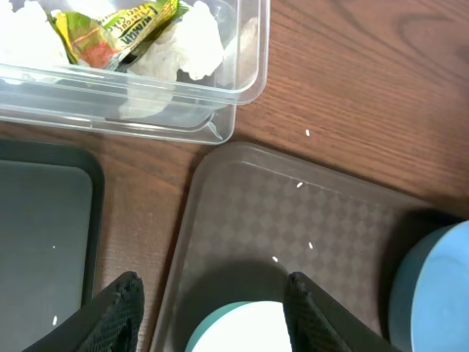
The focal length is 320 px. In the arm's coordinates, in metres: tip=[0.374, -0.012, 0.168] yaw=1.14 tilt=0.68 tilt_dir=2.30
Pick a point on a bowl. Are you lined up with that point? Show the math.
Bowl: at (455, 299)
Going straight down, the gripper lands at: (143, 248)
Error right in the image ~ 0.339 m
Error up in the image ~ -0.059 m
Image right, in the arm's axes = (cos(yaw), sin(yaw)) = (cos(1.14), sin(1.14)) = (0.418, 0.909)
Image up, in the arm's axes = (-sin(yaw), cos(yaw)) = (-0.909, 0.418)
Move = error right * image right + error up * image up = 0.339 * (0.418, 0.909) + (-0.059) * (-0.909, 0.418) = (0.195, 0.283) m
New position = tip + move = (0.374, -0.012) + (0.195, 0.283) = (0.569, 0.271) m
Distance to move = sqrt(0.195**2 + 0.283**2) = 0.344 m
Lined up (within 0.02 m)? 0.344 >= 0.02, so no
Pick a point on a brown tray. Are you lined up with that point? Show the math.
Brown tray: at (283, 216)
Going straight down, the gripper lands at: (143, 248)
Error right in the image ~ 0.127 m
Error up in the image ~ 0.029 m
Image right, in the arm's axes = (cos(yaw), sin(yaw)) = (cos(1.14), sin(1.14)) = (0.418, 0.909)
Image up, in the arm's axes = (-sin(yaw), cos(yaw)) = (-0.909, 0.418)
Move = error right * image right + error up * image up = 0.127 * (0.418, 0.909) + 0.029 * (-0.909, 0.418) = (0.027, 0.128) m
New position = tip + move = (0.374, -0.012) + (0.027, 0.128) = (0.401, 0.116) m
Distance to move = sqrt(0.027**2 + 0.128**2) = 0.131 m
Lined up (within 0.02 m)? 0.131 >= 0.02, so no
